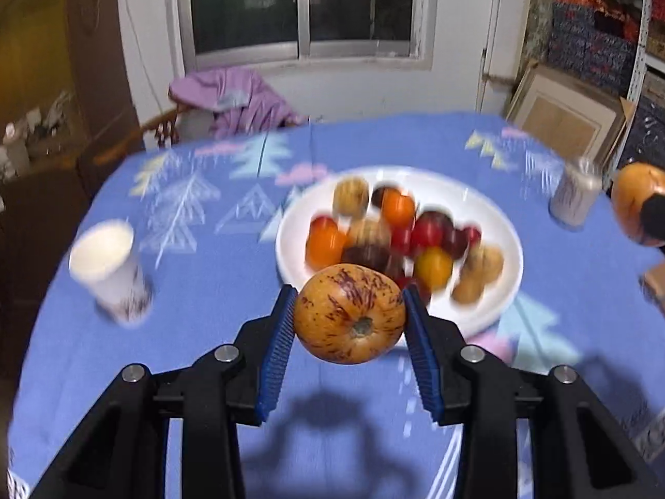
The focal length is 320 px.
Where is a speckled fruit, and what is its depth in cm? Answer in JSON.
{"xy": [349, 314], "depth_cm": 10.0}
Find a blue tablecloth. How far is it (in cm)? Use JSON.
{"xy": [208, 283], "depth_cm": 30.7}
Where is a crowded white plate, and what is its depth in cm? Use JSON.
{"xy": [500, 231], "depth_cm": 33.6}
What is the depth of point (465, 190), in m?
0.389
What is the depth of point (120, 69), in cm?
97.9
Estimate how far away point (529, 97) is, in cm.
131.2
